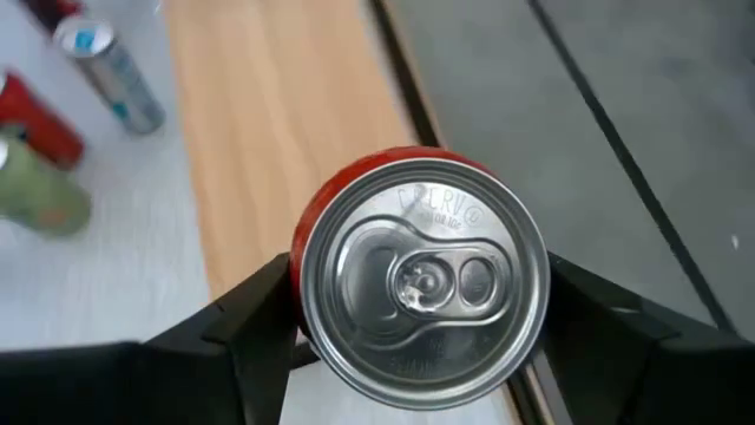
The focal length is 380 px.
Scanning the camera image from right to left, does the green can seen at [45, 202] show up later than the gripper?
1: no 2: yes
2: yes
If the right half of the photo were blacked out, could you still see the silver can seen at [85, 39]?
1: yes 2: no
1: yes
In OpenGL-style texture coordinates with v = 0 at the bottom of the image, which has the smaller v, the silver can seen at [85, 39] or the green can seen at [45, 202]?
1: the green can 2: the silver can
1: the green can
Taking max over x of the image's centre point and the green can seen at [45, 202], which would be picked, the object or the centre?
1: the centre 2: the object
1: the centre
